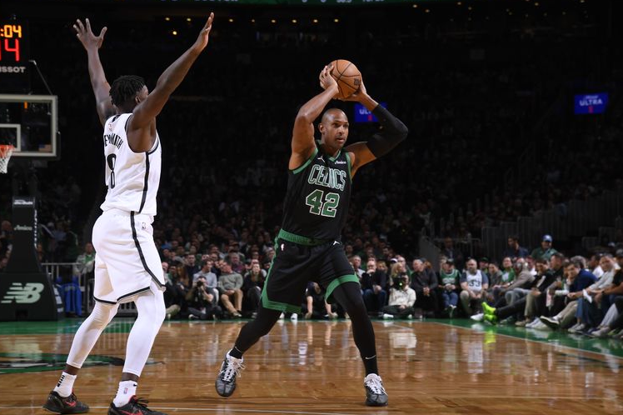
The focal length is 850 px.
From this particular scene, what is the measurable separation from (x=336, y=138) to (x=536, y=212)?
17442mm

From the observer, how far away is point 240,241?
22.7 meters

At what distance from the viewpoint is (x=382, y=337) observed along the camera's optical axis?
12.4 m

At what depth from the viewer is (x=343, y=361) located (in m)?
8.91

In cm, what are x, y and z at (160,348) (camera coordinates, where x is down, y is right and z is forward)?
(172, -185, 1039)

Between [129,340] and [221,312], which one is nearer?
[129,340]

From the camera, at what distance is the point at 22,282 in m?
15.7

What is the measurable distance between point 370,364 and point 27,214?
1112 centimetres

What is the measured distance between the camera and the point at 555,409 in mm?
5791

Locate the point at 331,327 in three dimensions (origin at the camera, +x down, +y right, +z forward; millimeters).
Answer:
(2065, 338, 14713)

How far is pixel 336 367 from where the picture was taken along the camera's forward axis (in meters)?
8.36

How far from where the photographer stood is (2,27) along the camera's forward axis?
14498 mm

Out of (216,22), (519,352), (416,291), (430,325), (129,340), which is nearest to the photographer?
(129,340)

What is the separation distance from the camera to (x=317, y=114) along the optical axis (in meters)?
6.05

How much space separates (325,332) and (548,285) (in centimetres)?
462

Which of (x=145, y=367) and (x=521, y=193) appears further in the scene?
(x=521, y=193)

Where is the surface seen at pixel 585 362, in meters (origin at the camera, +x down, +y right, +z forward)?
(1.66, 2.95, 9.18)

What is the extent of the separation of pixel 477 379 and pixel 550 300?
792 centimetres

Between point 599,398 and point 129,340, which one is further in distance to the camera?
point 599,398

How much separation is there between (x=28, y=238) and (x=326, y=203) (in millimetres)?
10834

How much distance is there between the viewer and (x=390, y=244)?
23036mm

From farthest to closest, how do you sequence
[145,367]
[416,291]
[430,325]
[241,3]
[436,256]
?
[241,3] > [436,256] > [416,291] > [430,325] > [145,367]

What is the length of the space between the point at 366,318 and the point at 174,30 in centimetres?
2670
